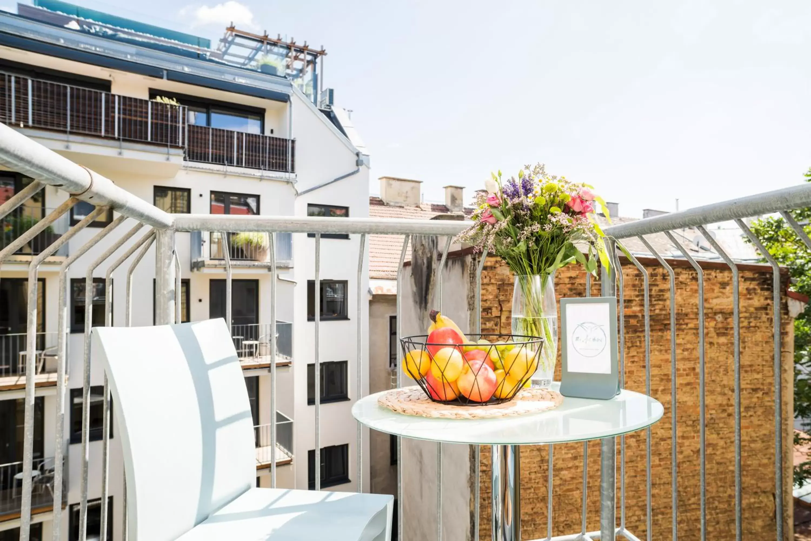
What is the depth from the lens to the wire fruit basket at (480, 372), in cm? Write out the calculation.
Edges: (401, 355), (538, 366)
Real span parallel to the image plane ≈ 27.8 cm
Span in the image = √((538 - 401)² + (366 - 355)²) = 137 px
Focal length ≈ 500 px
Depth = focal length × real span / span in the image = 500 × 27.8 / 137 = 101.5 cm
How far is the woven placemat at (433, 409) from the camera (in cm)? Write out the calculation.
Edges: (378, 400), (561, 404)
Real span parallel to the image plane ≈ 37.1 cm
Span in the image = √((561 - 378)² + (404 - 400)²) = 183 px
Depth = focal length × real span / span in the image = 500 × 37.1 / 183 = 101.4 cm
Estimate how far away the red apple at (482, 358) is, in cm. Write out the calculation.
Edges: (463, 355), (494, 366)
Real span parallel to the image plane ≈ 6.6 cm
Span in the image = √((494 - 463)² + (366 - 355)²) = 33 px
Depth = focal length × real span / span in the image = 500 × 6.6 / 33 = 100.0 cm
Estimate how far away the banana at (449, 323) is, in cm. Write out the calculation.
Edges: (427, 329), (468, 340)
Real span parallel to the image plane ≈ 9.5 cm
Span in the image = √((468 - 427)² + (340 - 329)²) = 42 px
Depth = focal length × real span / span in the image = 500 × 9.5 / 42 = 113.1 cm
